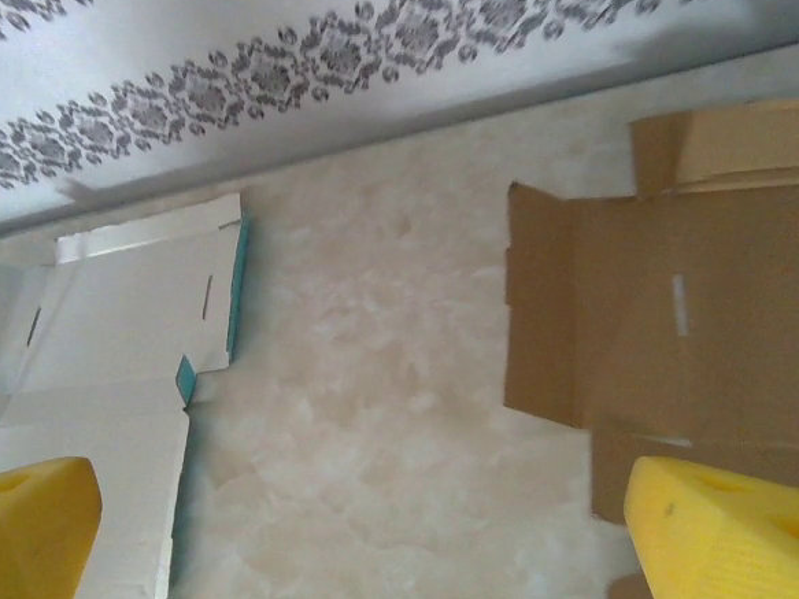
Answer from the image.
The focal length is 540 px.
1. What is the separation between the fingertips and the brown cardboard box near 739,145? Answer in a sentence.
The distance separating the brown cardboard box near 739,145 from the fingertips is 32 centimeters.
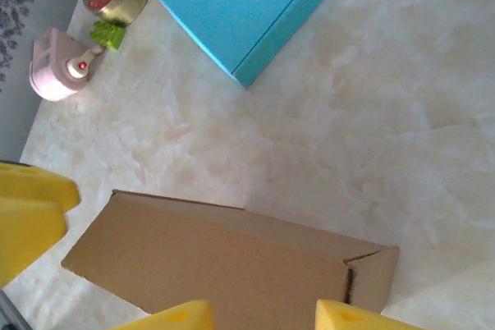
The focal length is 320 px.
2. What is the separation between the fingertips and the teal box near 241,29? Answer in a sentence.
The distance separating the teal box near 241,29 from the fingertips is 31 centimeters.
